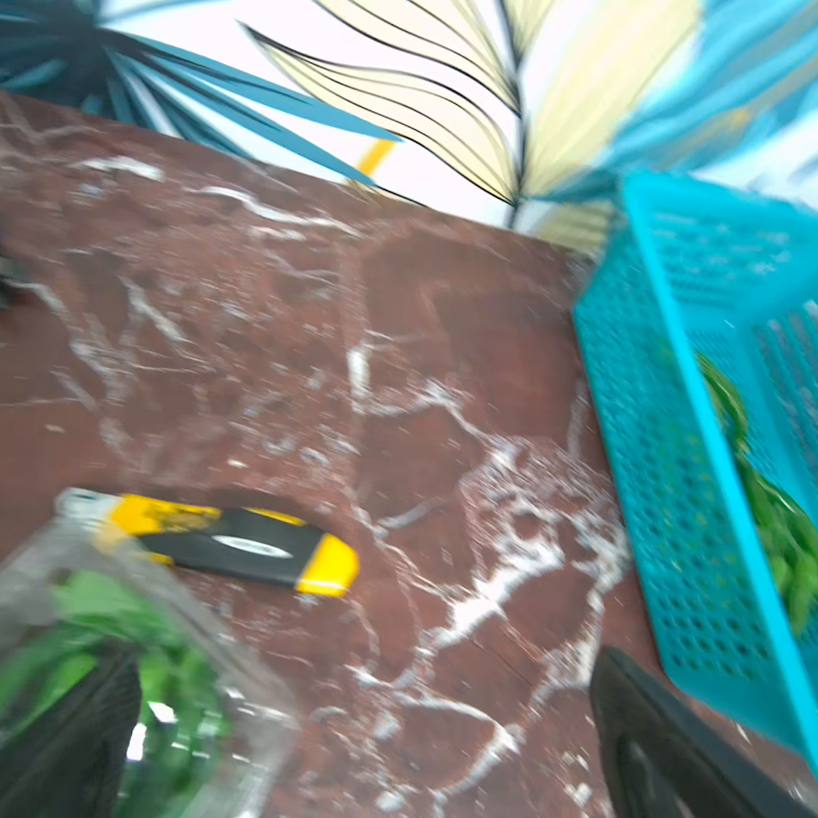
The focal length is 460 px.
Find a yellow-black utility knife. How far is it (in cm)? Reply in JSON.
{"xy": [251, 543], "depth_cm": 24.5}
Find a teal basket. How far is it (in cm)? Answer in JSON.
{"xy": [733, 277], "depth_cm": 41.4}
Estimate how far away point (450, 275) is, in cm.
38.2
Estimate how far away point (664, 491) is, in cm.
29.4
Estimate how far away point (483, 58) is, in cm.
32.2
